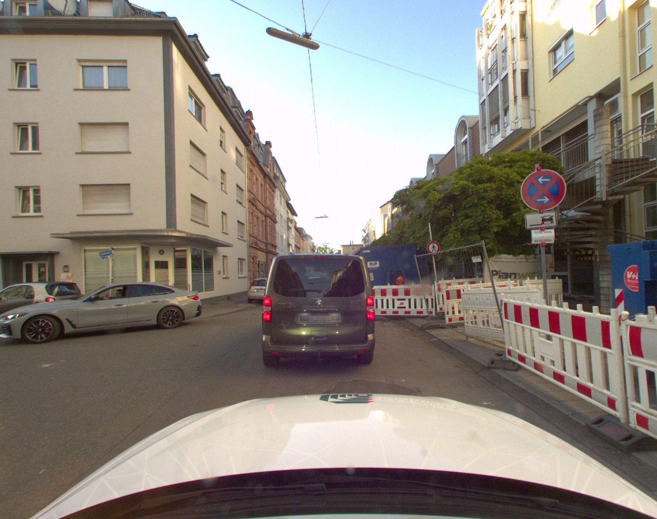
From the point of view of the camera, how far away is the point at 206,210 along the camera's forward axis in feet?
61.7

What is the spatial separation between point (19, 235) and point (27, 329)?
927cm

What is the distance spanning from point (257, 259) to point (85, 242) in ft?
52.6

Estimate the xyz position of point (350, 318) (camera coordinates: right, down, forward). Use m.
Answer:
(0.35, 0.92, 5.07)

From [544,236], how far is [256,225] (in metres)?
23.3

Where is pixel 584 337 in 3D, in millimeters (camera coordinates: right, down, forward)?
(2609, 782, 3157)

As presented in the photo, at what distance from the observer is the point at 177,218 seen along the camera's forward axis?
15.2m

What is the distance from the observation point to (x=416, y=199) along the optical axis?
11.2m

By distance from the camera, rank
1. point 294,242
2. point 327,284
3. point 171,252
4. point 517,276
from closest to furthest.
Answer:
point 327,284 → point 517,276 → point 171,252 → point 294,242

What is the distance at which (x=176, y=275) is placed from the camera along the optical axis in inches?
638

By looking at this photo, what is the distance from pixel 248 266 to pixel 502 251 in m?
20.6

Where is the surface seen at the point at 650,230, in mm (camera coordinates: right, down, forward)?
(10178, -913, 9846)

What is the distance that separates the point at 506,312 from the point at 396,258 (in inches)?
299

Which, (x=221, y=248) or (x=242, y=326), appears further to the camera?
(x=221, y=248)

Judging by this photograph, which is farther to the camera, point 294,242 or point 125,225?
point 294,242

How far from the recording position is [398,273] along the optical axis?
484 inches

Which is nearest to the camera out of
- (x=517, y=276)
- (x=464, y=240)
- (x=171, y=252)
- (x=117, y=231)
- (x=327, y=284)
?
(x=327, y=284)

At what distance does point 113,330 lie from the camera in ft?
30.1

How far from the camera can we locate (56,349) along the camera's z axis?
754cm

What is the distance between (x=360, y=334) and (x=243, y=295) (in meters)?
21.3

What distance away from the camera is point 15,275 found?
1489cm

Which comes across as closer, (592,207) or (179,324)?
(592,207)

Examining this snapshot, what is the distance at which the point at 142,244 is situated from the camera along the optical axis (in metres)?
15.0
